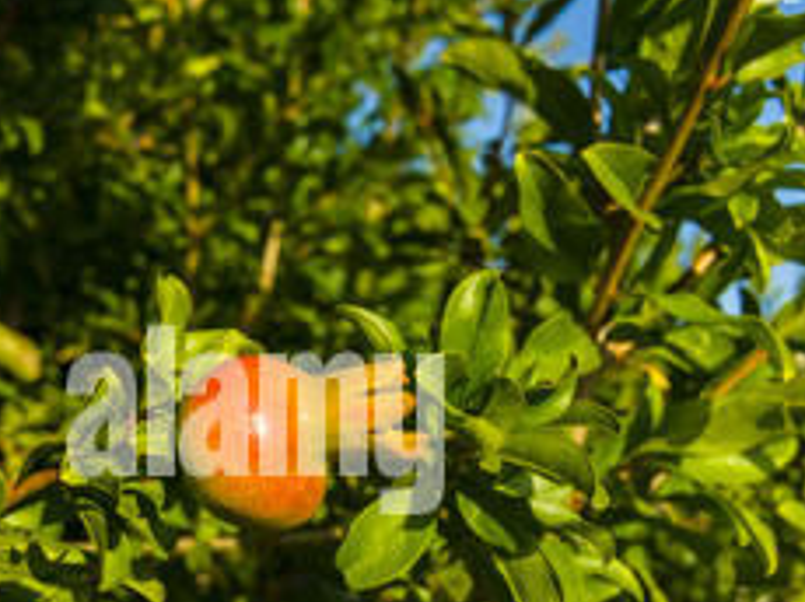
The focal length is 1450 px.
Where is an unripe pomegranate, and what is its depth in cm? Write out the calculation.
Position in the image: (257, 442)
Opposite edges: (243, 358), (274, 530)
Apparent span = sqrt((274 - 243)**2 + (530 - 358)**2) = 175 px
True span ~ 4.3 cm
Distance from the camera = focal length * true span / apparent span = 1450 * 4.3 / 175 = 35.6 cm
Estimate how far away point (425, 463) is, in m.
0.366
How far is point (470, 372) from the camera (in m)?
0.365
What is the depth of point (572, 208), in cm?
41.4
